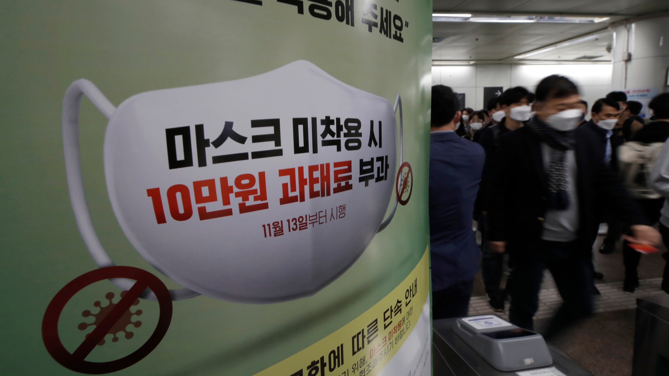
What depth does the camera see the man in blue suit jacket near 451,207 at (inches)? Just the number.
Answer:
94.3
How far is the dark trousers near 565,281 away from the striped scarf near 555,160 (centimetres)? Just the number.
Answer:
70.7
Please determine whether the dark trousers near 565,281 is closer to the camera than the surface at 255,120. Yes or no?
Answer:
no
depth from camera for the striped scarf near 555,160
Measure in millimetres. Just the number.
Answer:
2452
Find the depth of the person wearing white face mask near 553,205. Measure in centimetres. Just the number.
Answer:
246.3
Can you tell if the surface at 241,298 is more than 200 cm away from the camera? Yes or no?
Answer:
no
